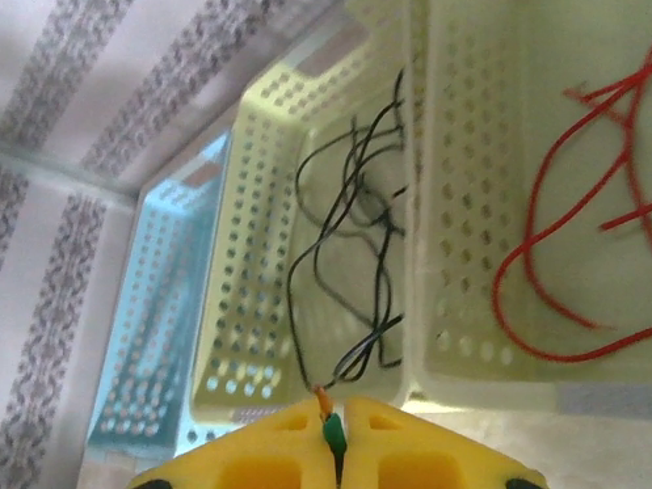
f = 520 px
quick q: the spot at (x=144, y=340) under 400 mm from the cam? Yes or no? no
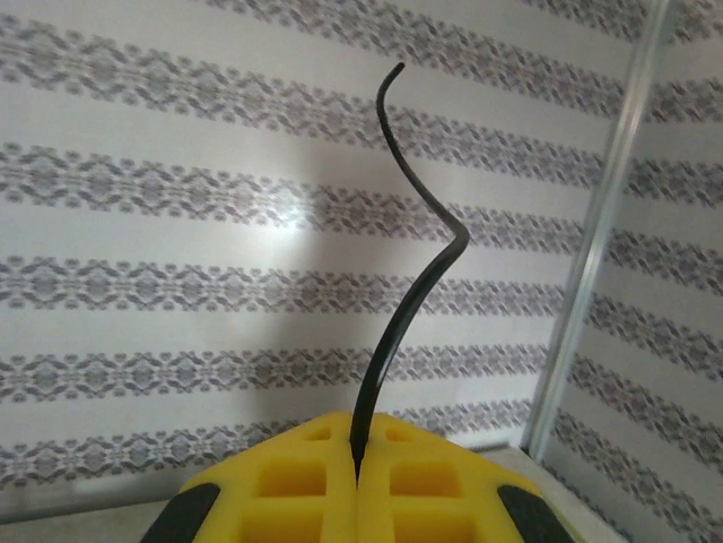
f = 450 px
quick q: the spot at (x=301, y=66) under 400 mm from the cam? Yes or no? no
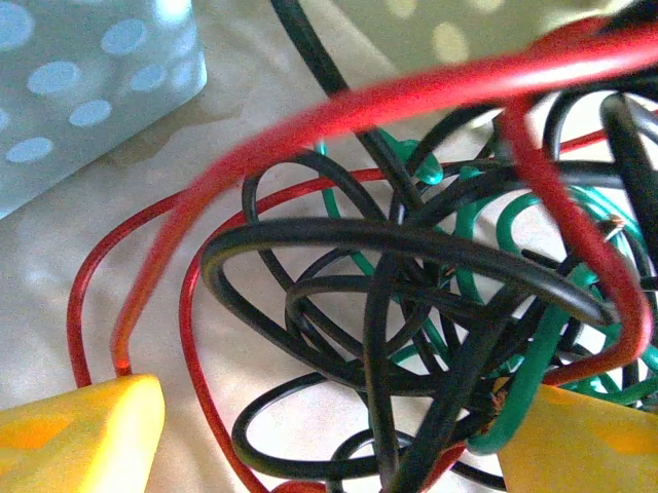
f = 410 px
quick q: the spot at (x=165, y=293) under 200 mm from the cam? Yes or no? yes
